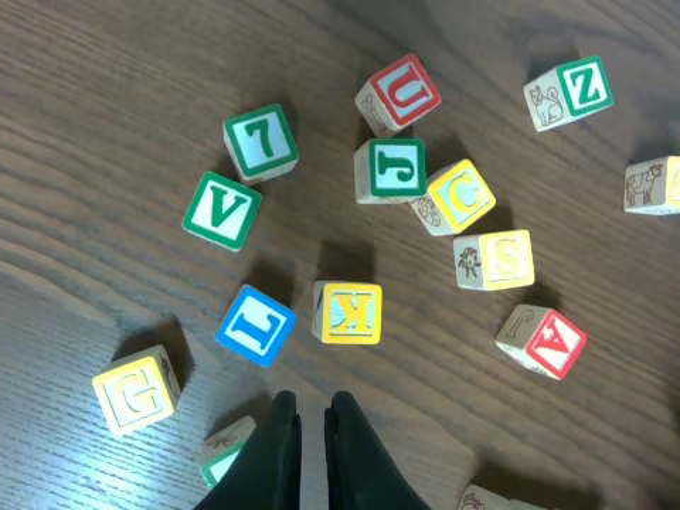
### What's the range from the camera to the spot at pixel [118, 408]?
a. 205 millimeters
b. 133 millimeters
a

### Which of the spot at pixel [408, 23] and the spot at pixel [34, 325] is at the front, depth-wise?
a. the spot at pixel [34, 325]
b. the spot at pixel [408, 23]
a

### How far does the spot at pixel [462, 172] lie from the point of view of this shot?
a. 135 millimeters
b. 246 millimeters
b

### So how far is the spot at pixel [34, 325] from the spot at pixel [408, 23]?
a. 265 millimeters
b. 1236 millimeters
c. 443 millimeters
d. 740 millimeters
a

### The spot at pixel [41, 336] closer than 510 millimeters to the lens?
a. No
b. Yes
b

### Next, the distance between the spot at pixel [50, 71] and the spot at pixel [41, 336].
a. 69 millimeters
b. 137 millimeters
b

